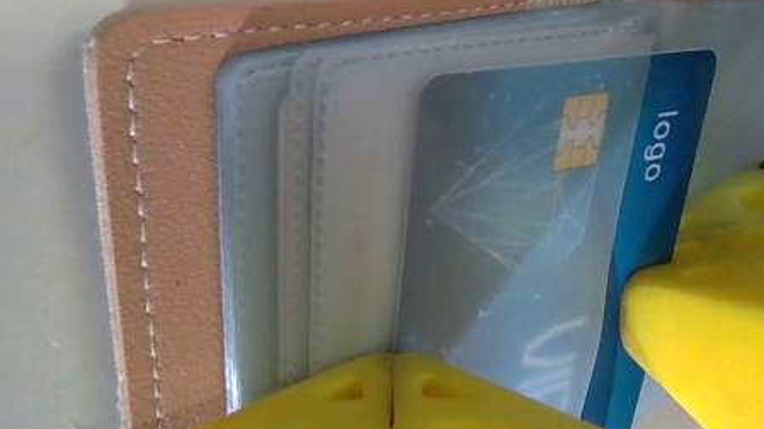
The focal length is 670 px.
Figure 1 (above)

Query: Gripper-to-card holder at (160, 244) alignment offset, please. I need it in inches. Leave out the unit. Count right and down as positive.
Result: [-1.0, -1.3]
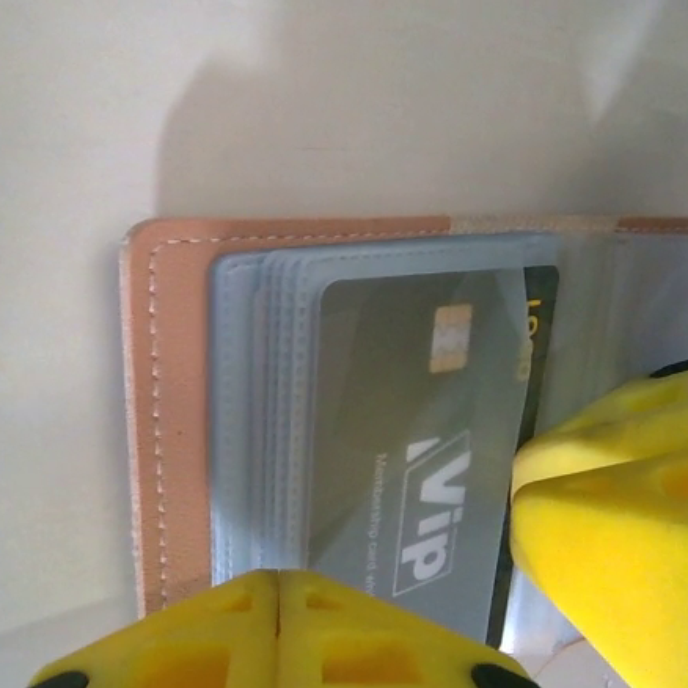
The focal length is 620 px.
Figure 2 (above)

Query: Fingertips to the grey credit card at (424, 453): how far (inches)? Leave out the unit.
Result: 1.3
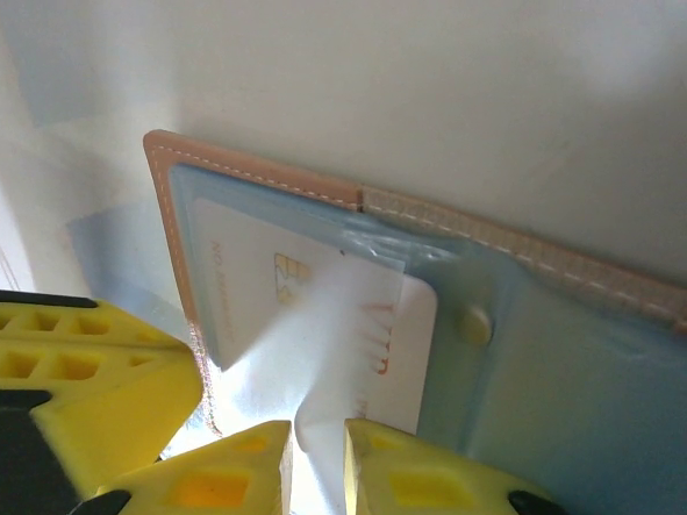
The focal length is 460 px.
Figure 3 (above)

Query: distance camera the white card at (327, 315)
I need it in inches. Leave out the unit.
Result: 3.2
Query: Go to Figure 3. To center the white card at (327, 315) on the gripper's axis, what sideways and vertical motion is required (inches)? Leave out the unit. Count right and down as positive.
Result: [+0.0, -1.2]
